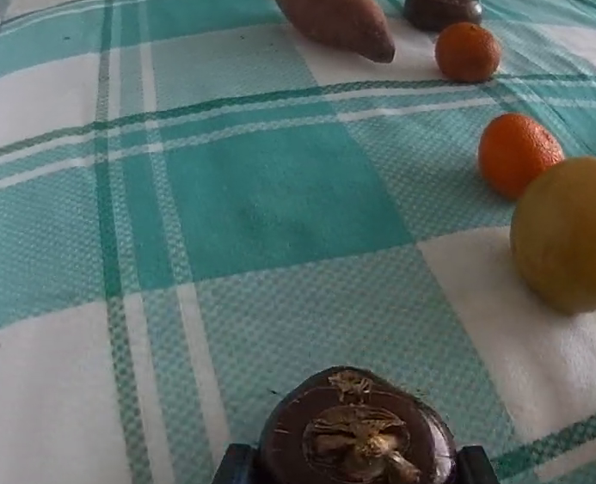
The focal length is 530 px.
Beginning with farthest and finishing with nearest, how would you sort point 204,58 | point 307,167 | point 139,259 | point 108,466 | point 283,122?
point 204,58
point 283,122
point 307,167
point 139,259
point 108,466

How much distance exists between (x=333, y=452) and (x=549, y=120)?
0.653 ft

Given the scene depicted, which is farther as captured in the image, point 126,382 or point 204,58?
point 204,58

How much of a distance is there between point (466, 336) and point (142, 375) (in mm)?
93

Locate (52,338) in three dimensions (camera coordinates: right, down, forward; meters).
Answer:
(-0.073, 0.026, 0.144)

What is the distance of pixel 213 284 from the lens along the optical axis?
0.159 meters

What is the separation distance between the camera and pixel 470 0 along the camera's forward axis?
276mm

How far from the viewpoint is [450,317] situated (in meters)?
0.153

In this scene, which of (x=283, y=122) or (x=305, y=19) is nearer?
(x=283, y=122)

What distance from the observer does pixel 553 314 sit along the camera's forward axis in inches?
6.05

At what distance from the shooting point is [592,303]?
14.1 centimetres

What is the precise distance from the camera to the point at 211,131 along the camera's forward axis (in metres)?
0.211

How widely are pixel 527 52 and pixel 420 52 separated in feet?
0.242

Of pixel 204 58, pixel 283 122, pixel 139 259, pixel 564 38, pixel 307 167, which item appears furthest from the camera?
pixel 564 38

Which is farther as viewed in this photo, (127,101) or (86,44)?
(86,44)

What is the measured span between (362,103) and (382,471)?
17.0 centimetres

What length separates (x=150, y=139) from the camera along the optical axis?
0.208 m

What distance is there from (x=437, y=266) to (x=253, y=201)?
0.066m

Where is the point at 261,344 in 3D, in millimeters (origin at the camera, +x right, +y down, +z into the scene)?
(-10, 28, 145)

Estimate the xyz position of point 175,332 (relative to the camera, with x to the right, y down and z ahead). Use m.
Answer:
(-0.035, 0.025, 0.147)

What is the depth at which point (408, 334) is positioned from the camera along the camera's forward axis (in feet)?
0.487

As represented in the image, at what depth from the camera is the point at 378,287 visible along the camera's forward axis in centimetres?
16.0

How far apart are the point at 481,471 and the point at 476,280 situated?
0.078 metres
